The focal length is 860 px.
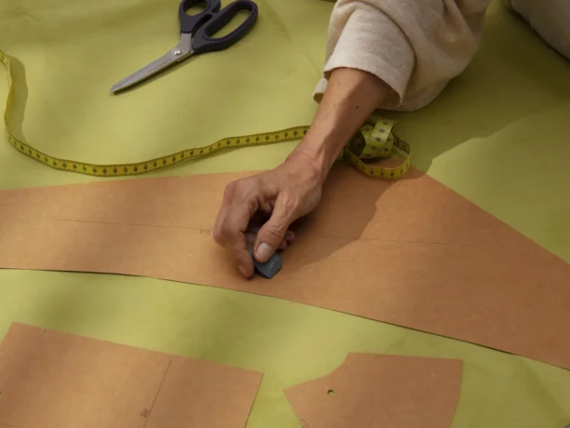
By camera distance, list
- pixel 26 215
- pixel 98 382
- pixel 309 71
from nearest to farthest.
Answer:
pixel 98 382 < pixel 26 215 < pixel 309 71

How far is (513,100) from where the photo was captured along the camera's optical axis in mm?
1645

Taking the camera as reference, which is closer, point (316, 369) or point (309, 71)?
point (316, 369)

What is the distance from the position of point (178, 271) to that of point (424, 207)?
1.40 feet

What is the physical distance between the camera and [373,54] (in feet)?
4.89

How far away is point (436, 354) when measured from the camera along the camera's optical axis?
4.10 ft

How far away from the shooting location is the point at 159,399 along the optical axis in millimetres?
1186

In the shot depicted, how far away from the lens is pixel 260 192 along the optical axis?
1370 millimetres

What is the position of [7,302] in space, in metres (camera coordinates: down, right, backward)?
(0.13, -0.41, -1.29)

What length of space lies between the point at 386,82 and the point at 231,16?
1.52ft

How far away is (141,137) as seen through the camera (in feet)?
5.11

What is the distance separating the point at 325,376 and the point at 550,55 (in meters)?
0.89

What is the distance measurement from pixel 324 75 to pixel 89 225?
0.49 meters

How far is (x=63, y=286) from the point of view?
132cm

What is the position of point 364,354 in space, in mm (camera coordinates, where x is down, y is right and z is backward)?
(202, 115, -1245)

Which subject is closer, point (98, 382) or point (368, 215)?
point (98, 382)

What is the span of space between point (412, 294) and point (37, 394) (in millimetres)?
563

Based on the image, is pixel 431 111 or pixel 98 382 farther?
pixel 431 111

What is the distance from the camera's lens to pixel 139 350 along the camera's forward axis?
48.9 inches

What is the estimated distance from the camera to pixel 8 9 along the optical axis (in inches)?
70.8

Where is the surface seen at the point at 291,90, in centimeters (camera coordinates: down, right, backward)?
(-24, 1, -167)

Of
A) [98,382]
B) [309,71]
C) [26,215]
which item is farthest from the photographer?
[309,71]

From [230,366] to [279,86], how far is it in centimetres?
65
